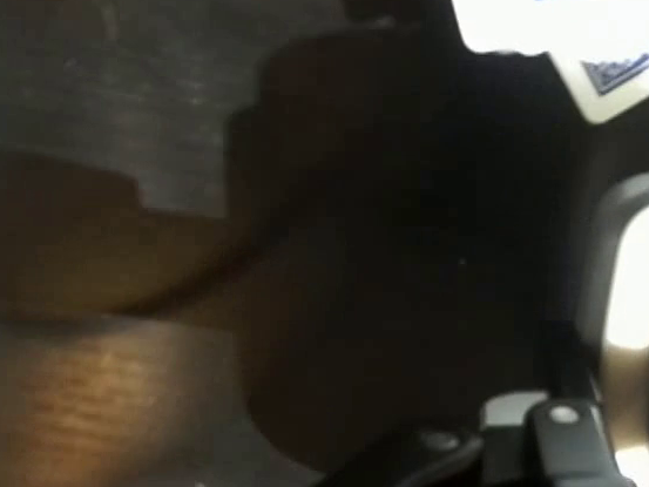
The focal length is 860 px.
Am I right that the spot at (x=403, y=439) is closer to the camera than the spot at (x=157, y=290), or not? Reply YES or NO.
YES

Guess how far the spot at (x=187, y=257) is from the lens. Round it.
About 0.20 meters.

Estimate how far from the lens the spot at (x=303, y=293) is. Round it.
The camera is 0.20 meters from the spot at (x=303, y=293).

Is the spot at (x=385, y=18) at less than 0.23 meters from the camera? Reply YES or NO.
YES

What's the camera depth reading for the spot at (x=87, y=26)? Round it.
The camera is 0.18 meters from the spot at (x=87, y=26).

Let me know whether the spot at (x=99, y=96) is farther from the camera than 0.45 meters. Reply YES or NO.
NO

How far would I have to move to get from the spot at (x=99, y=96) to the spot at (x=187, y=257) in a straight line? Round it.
About 0.04 meters.

